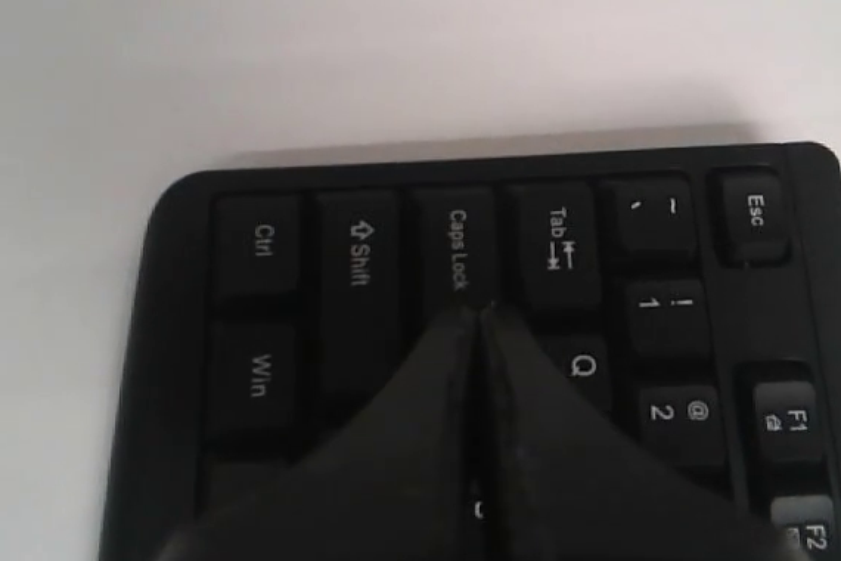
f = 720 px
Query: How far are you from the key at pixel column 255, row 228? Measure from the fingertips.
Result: approx. 5 centimetres
